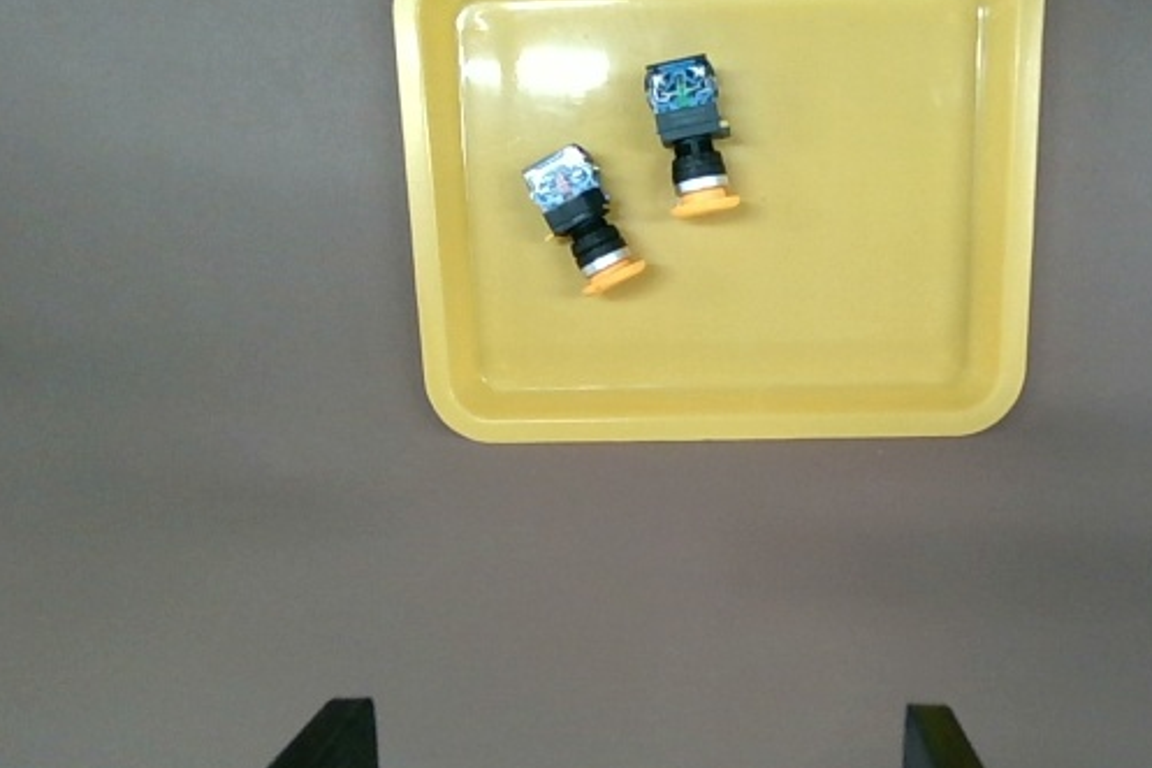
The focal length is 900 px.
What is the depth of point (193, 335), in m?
0.53
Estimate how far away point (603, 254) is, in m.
0.48
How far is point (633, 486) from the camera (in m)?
0.54
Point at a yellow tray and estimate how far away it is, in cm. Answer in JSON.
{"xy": [726, 409], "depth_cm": 51.4}
